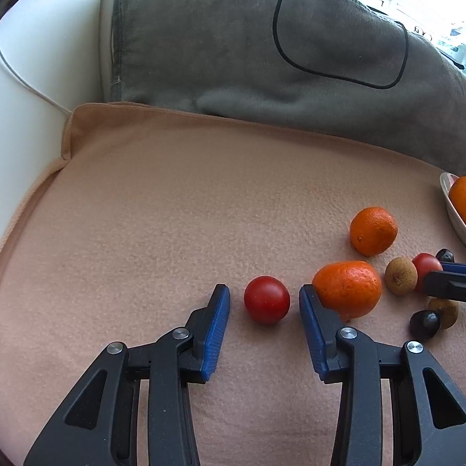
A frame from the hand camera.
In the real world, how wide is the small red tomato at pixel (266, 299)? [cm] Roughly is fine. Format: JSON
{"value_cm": 2}
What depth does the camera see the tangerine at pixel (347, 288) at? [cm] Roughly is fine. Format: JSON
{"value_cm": 10}
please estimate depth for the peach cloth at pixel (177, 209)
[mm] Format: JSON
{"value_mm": 152}
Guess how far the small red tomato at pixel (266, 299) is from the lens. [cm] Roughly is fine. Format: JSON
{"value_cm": 11}
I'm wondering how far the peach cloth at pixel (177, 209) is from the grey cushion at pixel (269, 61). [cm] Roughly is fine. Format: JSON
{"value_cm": 18}
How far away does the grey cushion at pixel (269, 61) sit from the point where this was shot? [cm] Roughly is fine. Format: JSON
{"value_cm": 18}
